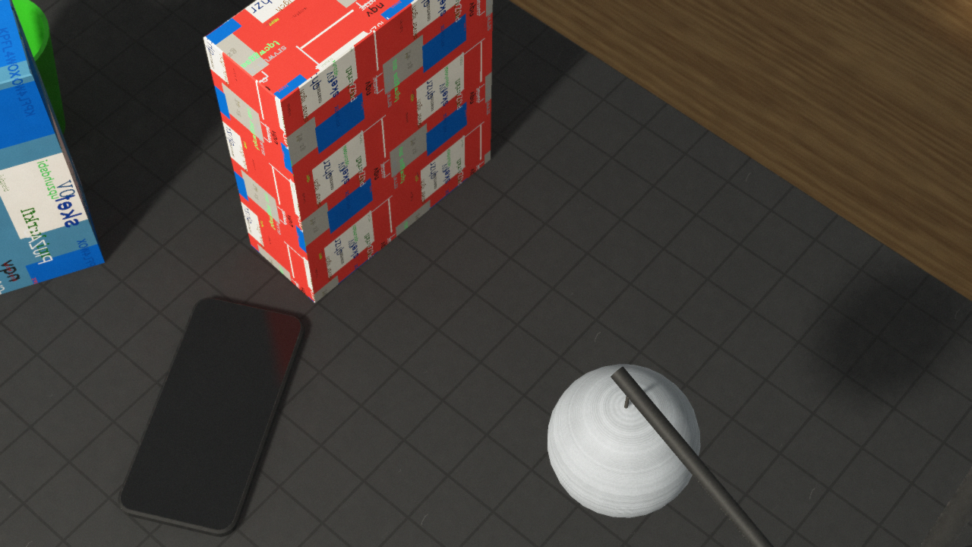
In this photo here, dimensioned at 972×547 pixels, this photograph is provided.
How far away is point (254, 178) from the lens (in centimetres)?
92.2

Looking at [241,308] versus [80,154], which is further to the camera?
[80,154]

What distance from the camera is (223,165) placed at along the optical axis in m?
1.05

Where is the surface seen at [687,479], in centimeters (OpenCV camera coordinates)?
(8.6, 8.8, 65.7)

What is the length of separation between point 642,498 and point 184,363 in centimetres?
40.5

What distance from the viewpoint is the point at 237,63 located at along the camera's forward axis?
826mm

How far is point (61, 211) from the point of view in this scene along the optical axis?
3.107 feet

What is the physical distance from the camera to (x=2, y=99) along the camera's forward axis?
84.9 cm

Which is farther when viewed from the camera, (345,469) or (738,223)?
(738,223)

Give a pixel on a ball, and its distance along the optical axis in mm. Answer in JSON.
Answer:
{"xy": [620, 444], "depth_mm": 637}

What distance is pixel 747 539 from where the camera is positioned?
61.1 cm

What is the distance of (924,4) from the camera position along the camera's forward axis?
2254mm

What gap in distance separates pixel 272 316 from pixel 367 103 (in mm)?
171

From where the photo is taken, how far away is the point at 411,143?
37.49 inches

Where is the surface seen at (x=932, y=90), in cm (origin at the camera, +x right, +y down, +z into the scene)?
(63.3, -26.0, 216.9)

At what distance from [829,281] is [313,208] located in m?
0.34

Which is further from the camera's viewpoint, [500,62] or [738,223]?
[500,62]

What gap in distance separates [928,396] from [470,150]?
334 mm
